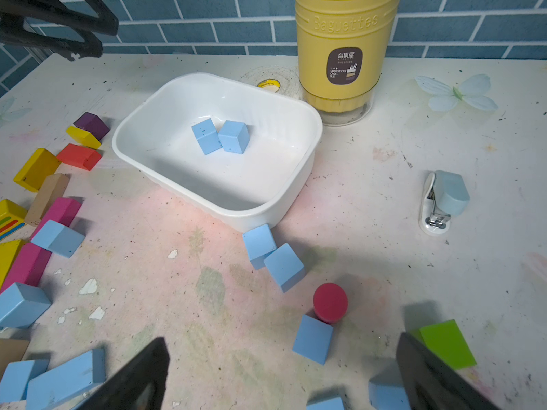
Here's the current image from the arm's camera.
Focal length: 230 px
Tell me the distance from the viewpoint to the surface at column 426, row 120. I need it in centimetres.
33.5 cm
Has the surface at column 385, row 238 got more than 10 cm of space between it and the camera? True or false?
True
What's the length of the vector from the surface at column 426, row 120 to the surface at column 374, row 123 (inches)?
2.8 in
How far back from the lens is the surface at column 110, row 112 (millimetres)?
456 mm
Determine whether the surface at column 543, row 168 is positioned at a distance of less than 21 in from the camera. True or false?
True
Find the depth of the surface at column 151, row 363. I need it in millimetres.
82 mm
